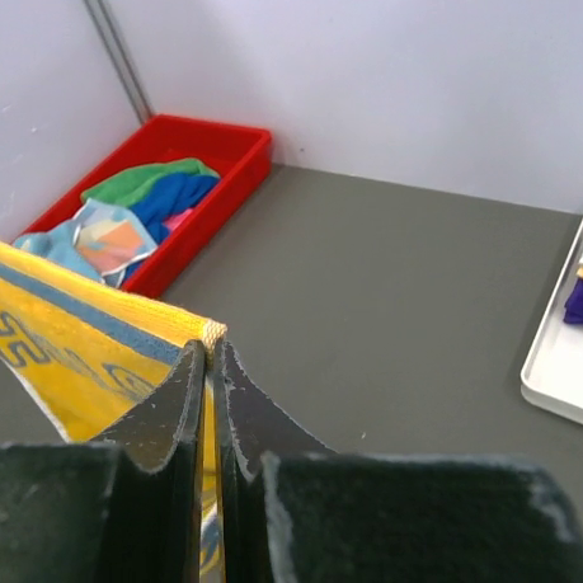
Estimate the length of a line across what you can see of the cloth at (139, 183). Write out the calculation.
Real size ≈ 20.9 cm
Edge pixels: (94, 199), (202, 163)
Apparent size = √((202 - 94)² + (199 - 163)²) = 114 px
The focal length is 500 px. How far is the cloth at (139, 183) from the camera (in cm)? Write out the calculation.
Depth = focal length × real size / apparent size = 500 × 20.9 / 114 = 91.7 cm
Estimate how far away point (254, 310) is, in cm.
69.4
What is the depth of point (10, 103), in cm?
80.2
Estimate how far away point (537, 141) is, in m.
0.60
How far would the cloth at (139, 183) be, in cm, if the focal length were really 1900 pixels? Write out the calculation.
Depth = focal length × real size / apparent size = 1900 × 20.9 / 114 = 348.3 cm
